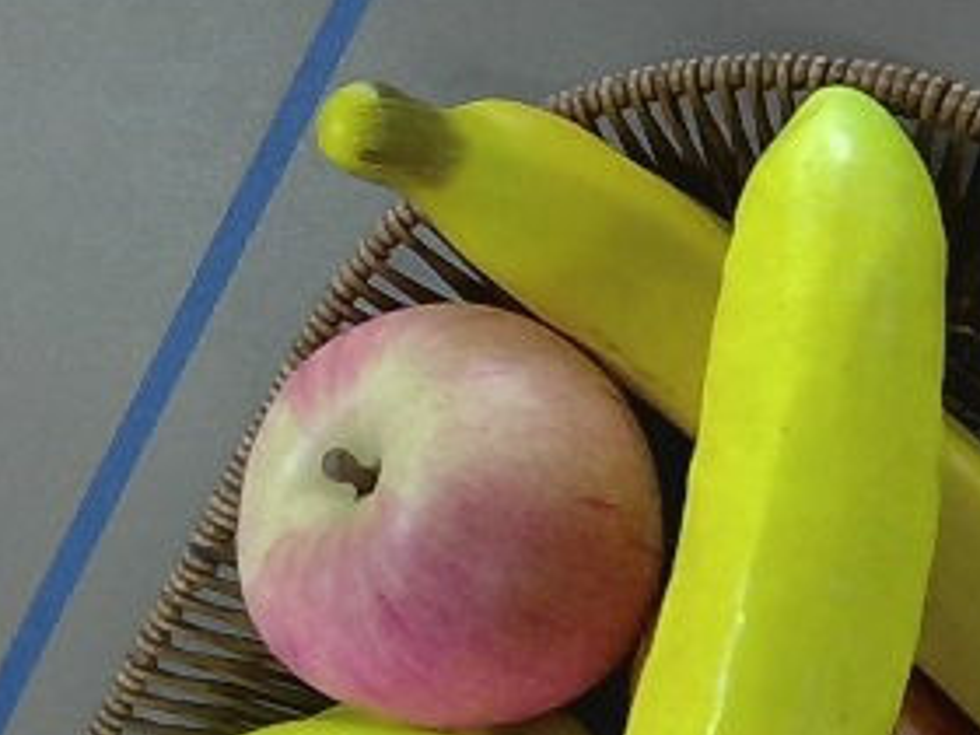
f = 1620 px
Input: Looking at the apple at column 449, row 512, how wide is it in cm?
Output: 8.2 cm
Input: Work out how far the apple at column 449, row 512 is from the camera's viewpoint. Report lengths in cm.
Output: 28.7 cm
